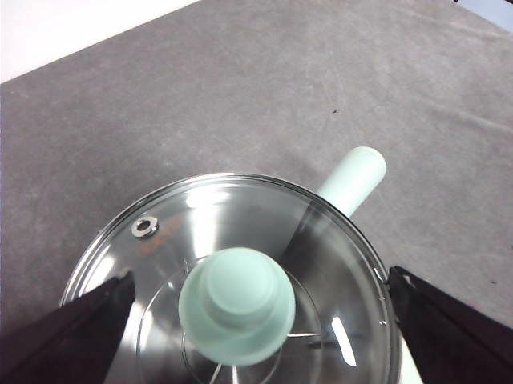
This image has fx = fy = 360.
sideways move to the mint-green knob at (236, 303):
0.011 m left
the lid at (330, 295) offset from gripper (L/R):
0.035 m right
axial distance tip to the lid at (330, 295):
0.058 m
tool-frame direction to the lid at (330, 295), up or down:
down
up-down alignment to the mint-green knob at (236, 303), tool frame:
0.014 m down
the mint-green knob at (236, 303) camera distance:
0.133 m
